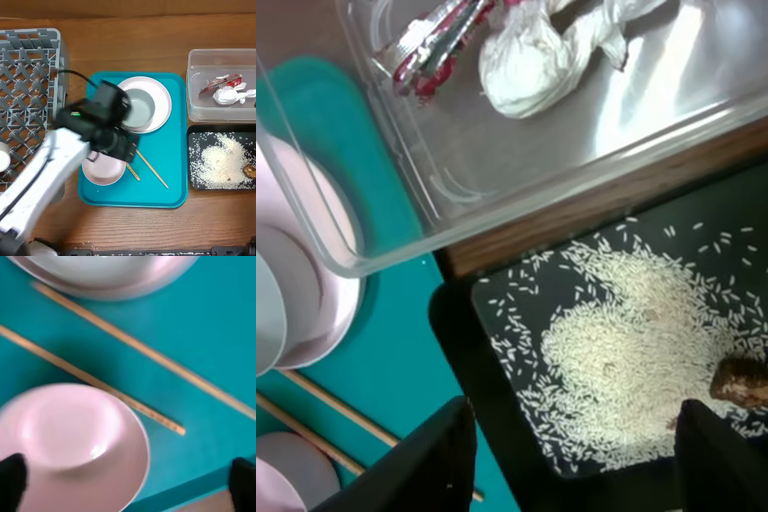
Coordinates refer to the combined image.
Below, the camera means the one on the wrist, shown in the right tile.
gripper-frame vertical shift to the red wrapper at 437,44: up 7.1 centimeters
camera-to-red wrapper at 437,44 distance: 23.6 centimeters
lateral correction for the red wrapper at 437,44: left
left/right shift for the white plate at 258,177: left 24.6 centimeters
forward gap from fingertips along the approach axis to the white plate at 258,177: 27.4 centimeters
